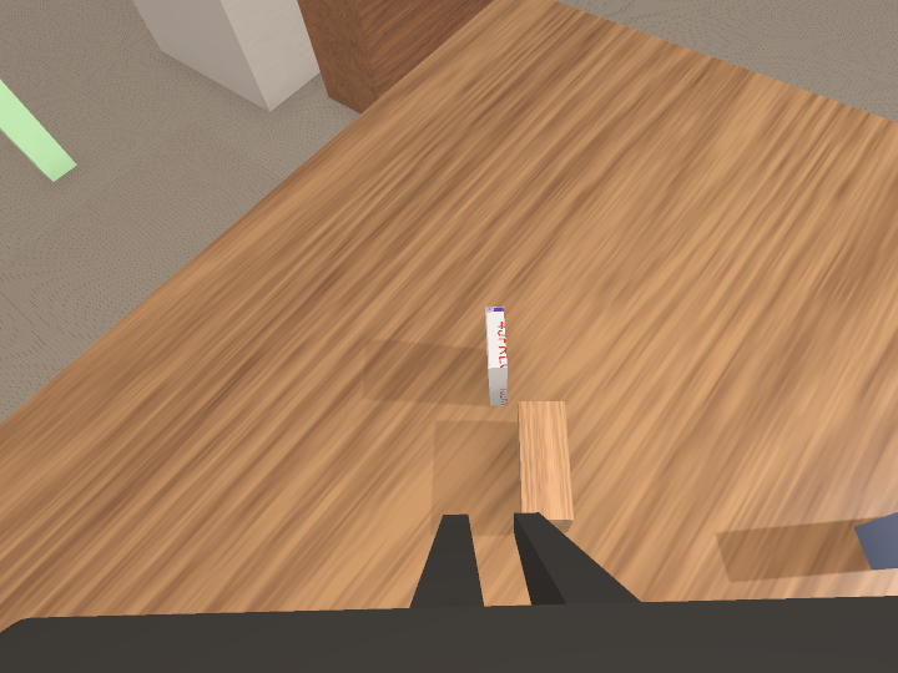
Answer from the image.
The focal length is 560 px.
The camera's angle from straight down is 29°.
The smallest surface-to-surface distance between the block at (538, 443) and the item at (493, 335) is 1.3 cm.
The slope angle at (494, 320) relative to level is 0°.
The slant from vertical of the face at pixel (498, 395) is 0°.
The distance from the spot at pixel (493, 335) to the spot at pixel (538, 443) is 6.3 cm.
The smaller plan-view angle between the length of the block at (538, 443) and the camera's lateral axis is 88°.
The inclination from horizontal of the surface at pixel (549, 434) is 0°.
